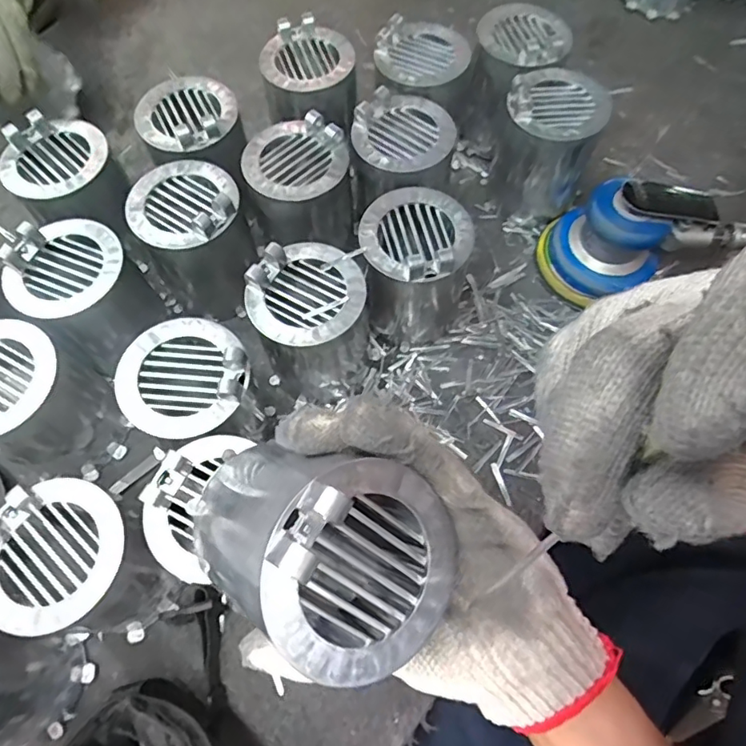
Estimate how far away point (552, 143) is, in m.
0.468
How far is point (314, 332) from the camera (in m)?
0.390
